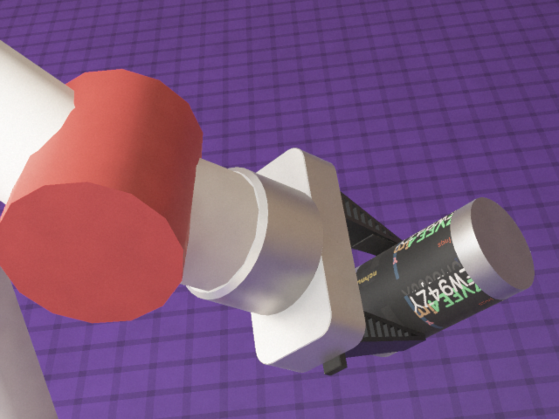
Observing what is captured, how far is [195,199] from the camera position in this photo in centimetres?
47.0

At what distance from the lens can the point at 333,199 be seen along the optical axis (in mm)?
558

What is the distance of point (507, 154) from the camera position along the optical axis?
1.31 metres

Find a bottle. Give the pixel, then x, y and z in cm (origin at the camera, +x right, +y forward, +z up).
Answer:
(448, 270), at (9.8, 56.5, -3.5)

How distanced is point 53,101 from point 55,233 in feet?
0.22

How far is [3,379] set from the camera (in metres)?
0.65

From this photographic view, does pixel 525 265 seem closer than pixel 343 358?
No

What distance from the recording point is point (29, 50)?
171.2 centimetres

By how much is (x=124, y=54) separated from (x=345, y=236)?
1183 mm

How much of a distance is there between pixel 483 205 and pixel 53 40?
1.30m

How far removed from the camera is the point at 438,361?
1044 millimetres

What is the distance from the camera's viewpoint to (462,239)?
559 millimetres

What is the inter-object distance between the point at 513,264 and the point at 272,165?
0.502 feet

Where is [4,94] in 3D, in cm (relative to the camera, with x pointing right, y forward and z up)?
(-12.8, 45.5, 5.4)

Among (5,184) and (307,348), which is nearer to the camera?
(5,184)

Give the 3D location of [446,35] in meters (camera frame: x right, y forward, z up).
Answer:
(0.272, 1.582, 0.283)

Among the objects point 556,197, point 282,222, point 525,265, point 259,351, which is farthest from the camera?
point 556,197

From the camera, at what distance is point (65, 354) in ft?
3.67
